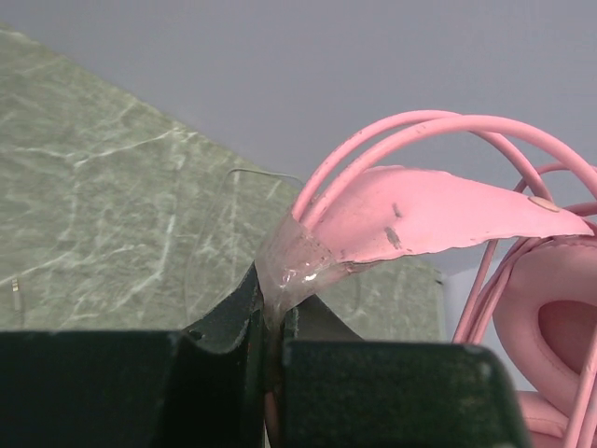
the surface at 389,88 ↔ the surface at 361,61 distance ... 2.3 in
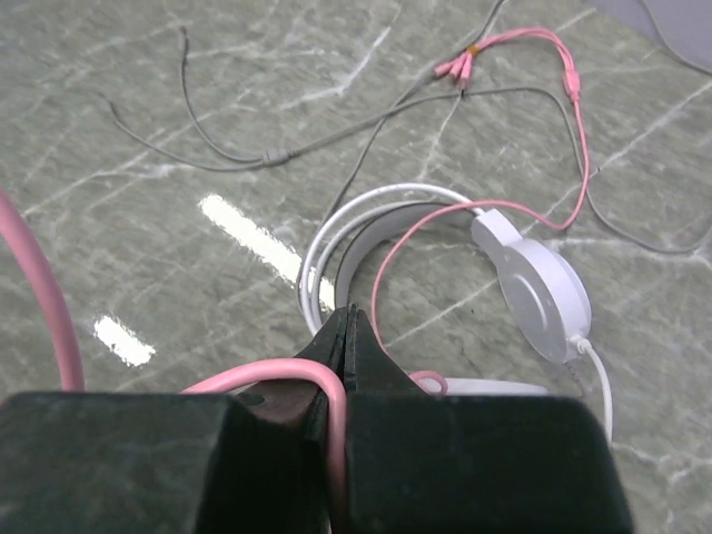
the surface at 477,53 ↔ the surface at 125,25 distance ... 15.2 in
